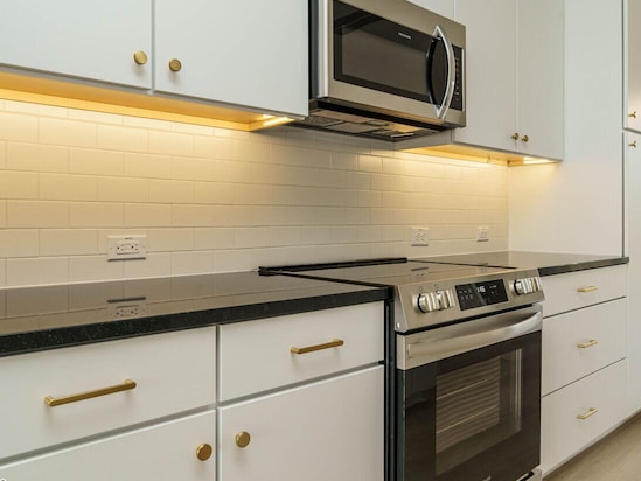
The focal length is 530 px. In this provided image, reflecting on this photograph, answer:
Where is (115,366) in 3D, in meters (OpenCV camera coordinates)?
(-0.39, 0.24, 1.02)

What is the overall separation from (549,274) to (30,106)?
75.6 inches

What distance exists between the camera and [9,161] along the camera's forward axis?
4.74 feet

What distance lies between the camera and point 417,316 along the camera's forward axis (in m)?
1.49

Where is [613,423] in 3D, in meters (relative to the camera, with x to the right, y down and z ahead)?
(1.45, 0.91, 2.58)

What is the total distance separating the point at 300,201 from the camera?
208 centimetres

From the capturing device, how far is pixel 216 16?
1.44m

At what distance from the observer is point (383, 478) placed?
4.96ft

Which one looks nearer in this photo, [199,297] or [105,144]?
[199,297]

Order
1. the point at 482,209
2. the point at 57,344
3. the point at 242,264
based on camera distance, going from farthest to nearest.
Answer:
the point at 482,209
the point at 242,264
the point at 57,344

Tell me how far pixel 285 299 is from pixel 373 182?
119 cm

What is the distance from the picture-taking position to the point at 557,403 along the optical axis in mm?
2195

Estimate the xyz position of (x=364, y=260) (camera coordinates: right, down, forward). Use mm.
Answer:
(193, 88, 2279)

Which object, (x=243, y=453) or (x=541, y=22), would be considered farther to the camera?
(x=541, y=22)

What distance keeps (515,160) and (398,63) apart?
1.38 m

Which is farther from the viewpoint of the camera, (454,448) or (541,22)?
(541,22)

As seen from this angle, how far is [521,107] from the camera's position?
8.18 ft

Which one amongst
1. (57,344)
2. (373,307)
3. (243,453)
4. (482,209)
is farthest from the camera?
(482,209)

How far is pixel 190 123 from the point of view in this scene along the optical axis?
5.78 feet

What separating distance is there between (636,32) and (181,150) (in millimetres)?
2456

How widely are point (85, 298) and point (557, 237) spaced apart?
246 centimetres

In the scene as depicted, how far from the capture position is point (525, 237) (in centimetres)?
300

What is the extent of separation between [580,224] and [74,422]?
2.61 metres
